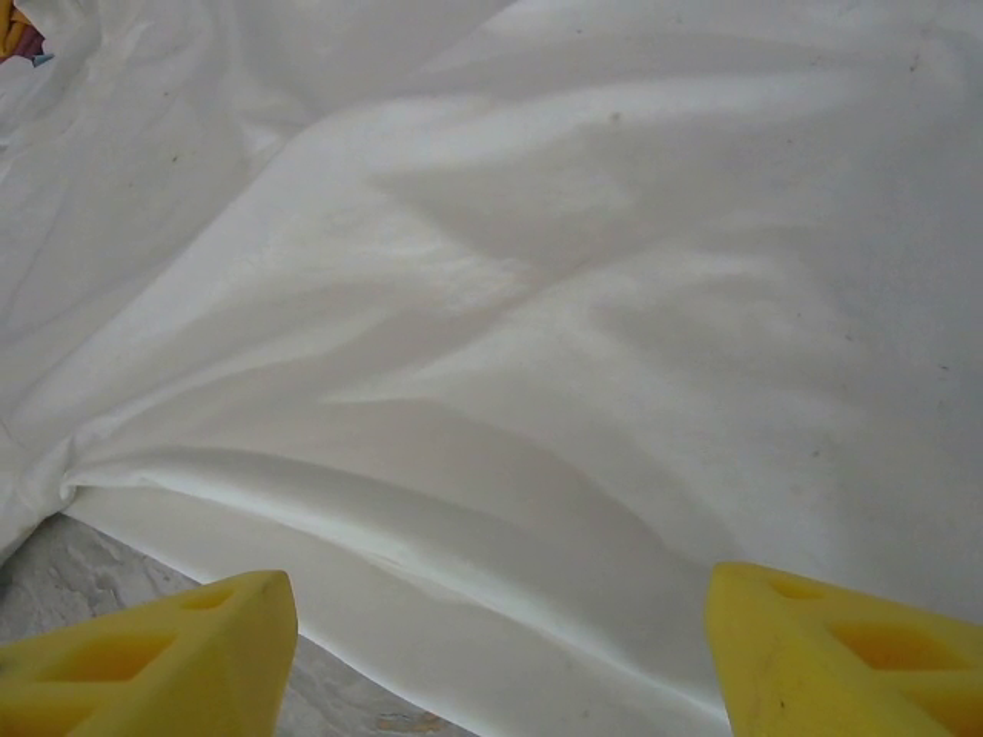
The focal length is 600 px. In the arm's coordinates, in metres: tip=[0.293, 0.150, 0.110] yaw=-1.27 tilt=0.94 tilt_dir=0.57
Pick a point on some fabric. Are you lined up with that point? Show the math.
Fabric: pixel (483, 315)
Going straight down, the gripper lands at: (608, 622)
Offset right in the image ≈ -0.036 m
Offset up in the image ≈ 0.107 m
Image right, in the arm's axes = (cos(yaw), sin(yaw)) = (cos(-1.27), sin(-1.27)) = (0.296, -0.955)
Image up, in the arm's axes = (-sin(yaw), cos(yaw)) = (0.955, 0.296)
Move = offset right · image right + offset up · image up = -0.036 · (0.296, -0.955) + 0.107 · (0.955, 0.296) = (0.092, 0.066) m
New position = tip + move = (0.293, 0.150) + (0.092, 0.066) = (0.385, 0.216) m
Distance to move = √(0.092² + 0.066²) = 0.113 m
Lined up (within 0.02 m)? 0.113 ≥ 0.02, so no
